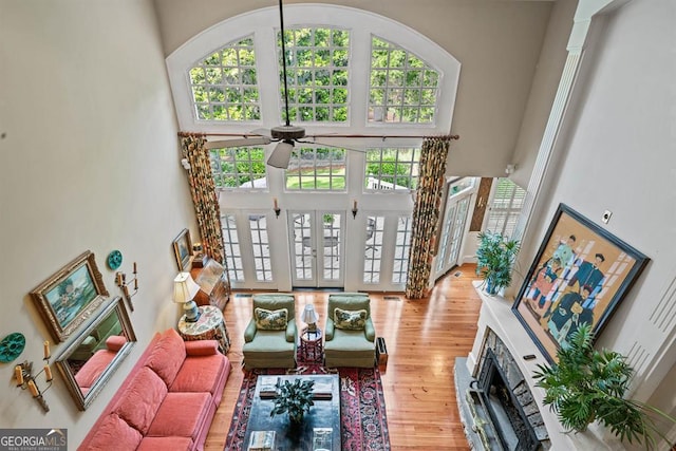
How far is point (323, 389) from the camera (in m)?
4.383
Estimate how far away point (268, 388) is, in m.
4.391
